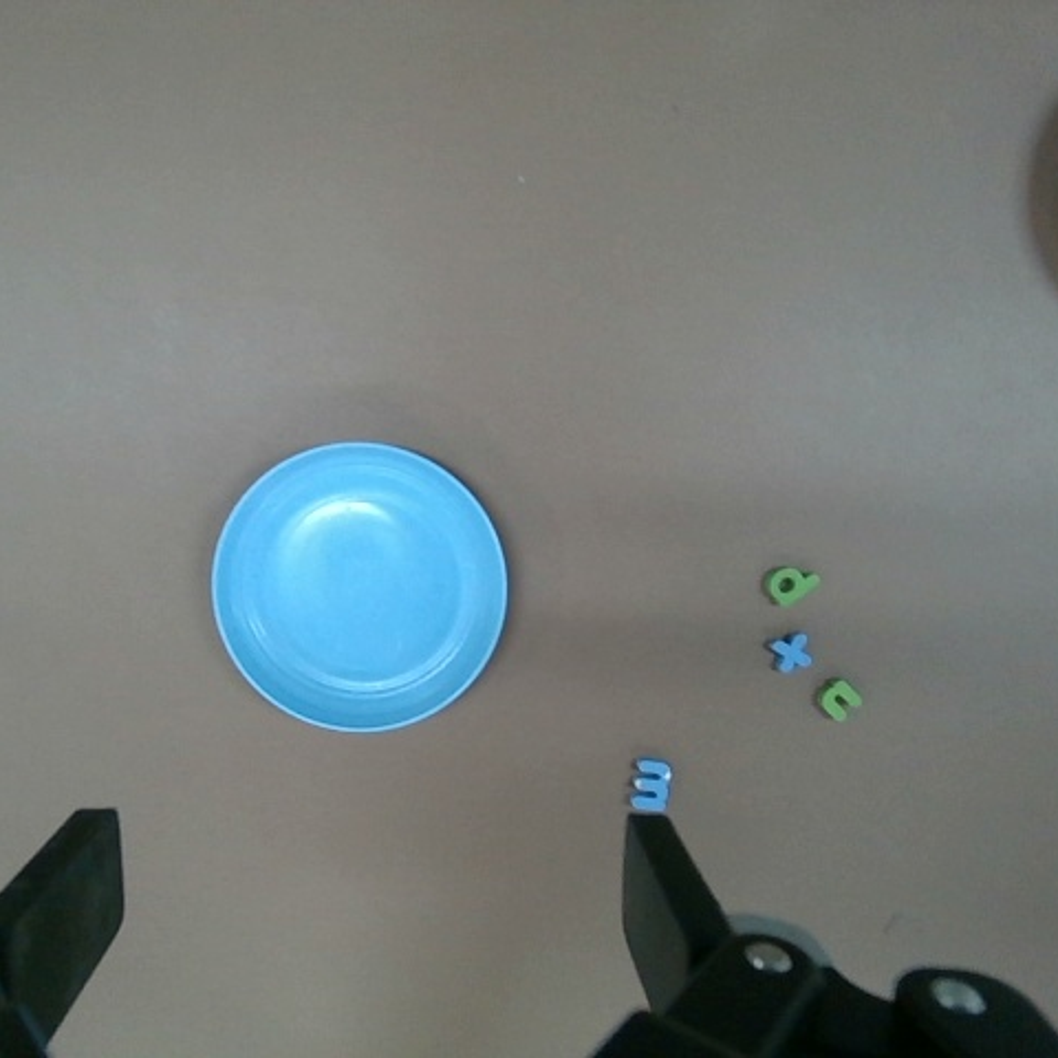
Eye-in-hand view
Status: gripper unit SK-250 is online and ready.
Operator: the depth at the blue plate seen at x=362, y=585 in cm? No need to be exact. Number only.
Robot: 60
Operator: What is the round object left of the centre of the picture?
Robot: A blue plate
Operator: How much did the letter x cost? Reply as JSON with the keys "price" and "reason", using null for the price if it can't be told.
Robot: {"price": null, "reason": "The photo doesn't show what the letter cost."}
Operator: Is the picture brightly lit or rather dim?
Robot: Rather dim
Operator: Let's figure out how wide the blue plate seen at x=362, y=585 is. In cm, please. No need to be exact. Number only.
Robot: 20
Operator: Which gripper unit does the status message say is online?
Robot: SK-250
